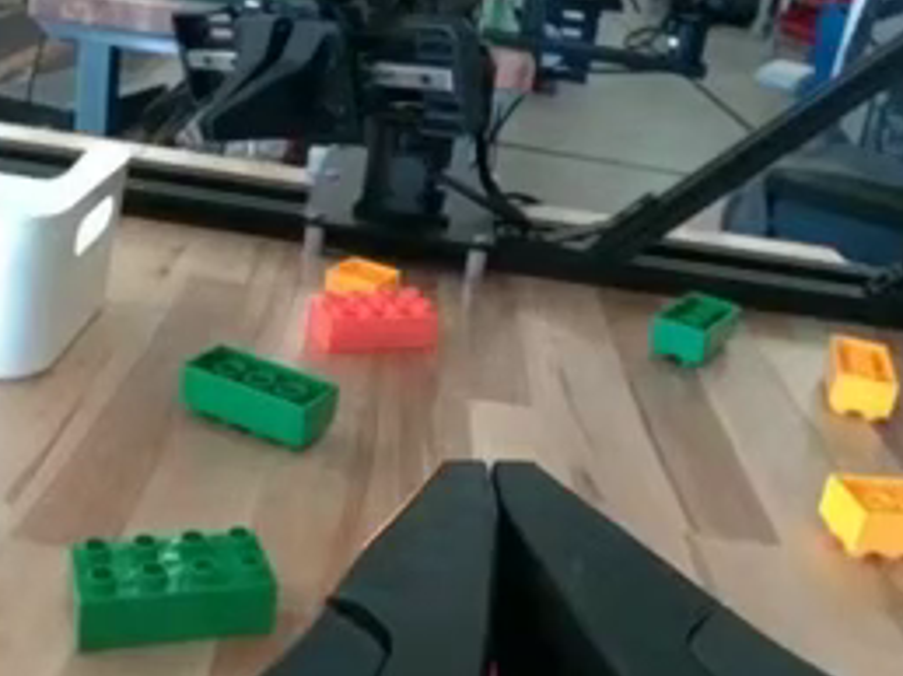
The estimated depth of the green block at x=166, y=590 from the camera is 362 mm.
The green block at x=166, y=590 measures 34 mm across.
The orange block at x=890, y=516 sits 469 mm from the camera.
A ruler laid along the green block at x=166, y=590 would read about 63 mm.
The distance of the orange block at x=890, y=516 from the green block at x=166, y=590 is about 298 mm.
